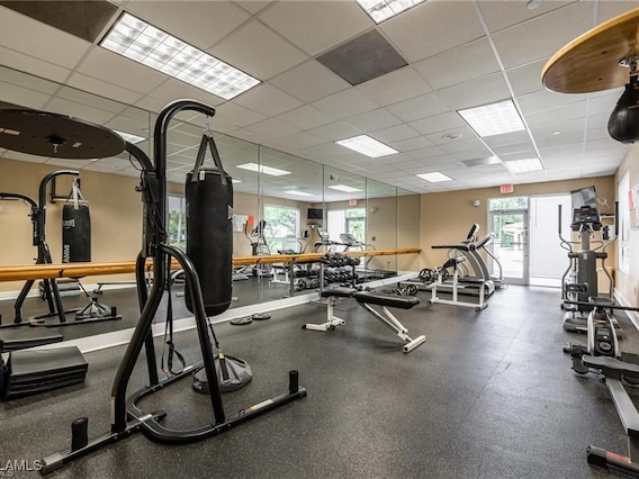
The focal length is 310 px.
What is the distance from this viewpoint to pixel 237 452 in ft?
5.94

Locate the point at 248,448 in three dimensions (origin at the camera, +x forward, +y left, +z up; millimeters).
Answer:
(1851, 423, -1241)

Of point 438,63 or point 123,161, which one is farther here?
point 123,161

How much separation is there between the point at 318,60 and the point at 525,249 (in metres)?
8.28

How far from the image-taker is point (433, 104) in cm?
386

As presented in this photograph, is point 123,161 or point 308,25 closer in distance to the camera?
point 308,25

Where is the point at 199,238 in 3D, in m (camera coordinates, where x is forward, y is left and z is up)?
(2.34, 0.90, 0.01)

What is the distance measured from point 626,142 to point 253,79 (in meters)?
3.15

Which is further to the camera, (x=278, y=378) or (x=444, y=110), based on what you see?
(x=444, y=110)

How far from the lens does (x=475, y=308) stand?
559cm

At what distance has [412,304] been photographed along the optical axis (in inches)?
139

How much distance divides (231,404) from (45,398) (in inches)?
58.1

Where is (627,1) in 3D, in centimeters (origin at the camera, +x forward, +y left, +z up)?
(213, -215, 166)

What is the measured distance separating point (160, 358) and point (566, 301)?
187 inches

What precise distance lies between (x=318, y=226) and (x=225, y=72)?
5497 millimetres

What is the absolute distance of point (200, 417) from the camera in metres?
2.18

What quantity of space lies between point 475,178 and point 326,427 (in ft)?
25.6

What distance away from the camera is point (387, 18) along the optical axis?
2396 mm

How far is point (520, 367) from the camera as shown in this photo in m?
3.03

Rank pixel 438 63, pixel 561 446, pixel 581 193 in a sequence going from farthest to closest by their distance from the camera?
pixel 581 193, pixel 438 63, pixel 561 446

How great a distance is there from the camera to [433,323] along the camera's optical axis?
4693 millimetres

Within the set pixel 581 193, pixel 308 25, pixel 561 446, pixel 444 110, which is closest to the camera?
pixel 561 446

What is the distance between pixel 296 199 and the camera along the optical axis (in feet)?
31.5
